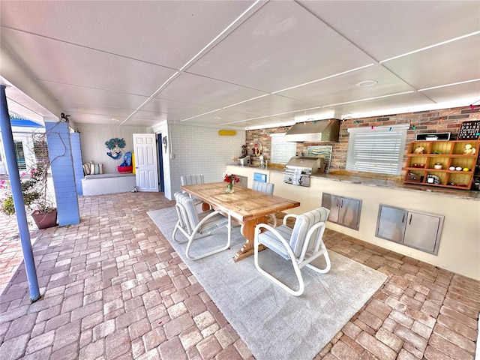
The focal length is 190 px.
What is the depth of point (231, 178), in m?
3.240
